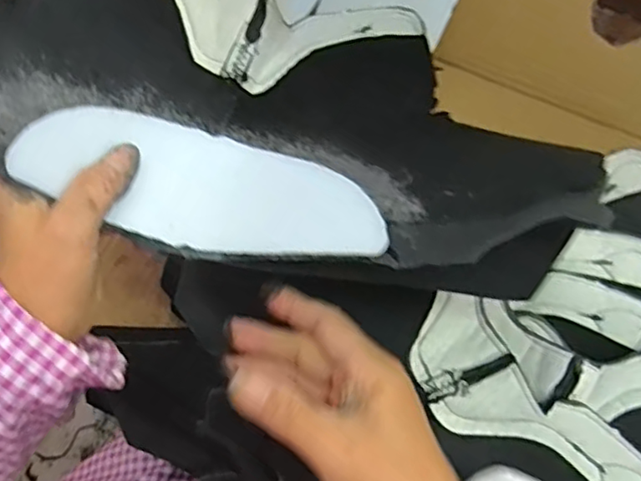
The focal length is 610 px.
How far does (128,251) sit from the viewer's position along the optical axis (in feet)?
1.63

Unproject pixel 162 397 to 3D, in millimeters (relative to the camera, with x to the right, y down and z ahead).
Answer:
(-126, 124, 465)

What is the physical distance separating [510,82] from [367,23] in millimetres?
250

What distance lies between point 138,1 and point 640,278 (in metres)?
0.36

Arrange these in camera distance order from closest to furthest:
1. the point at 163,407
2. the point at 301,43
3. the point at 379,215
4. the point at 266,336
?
the point at 379,215, the point at 266,336, the point at 301,43, the point at 163,407

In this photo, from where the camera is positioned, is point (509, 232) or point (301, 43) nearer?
point (509, 232)

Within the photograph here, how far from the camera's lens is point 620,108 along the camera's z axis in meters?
0.61

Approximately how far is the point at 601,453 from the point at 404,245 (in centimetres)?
18.3

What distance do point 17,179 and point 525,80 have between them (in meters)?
0.48

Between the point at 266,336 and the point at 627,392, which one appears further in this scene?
the point at 627,392

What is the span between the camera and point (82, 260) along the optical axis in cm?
27.0

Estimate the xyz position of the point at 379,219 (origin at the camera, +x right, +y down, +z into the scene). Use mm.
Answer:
(26, -10, 304)

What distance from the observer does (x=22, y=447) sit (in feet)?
0.97

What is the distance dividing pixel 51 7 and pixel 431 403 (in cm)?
31.0

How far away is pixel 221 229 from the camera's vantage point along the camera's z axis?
1.022 ft

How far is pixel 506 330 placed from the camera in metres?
0.41

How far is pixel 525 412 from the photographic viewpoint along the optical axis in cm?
37.5

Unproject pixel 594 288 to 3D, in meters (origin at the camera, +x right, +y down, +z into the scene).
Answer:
(0.175, 0.032, 0.431)

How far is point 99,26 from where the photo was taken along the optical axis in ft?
1.02

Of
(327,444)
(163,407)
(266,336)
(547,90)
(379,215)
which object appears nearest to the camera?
(327,444)

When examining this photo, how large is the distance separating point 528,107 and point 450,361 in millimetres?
316

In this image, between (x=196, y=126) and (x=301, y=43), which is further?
(x=301, y=43)

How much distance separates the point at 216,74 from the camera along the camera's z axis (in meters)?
0.35
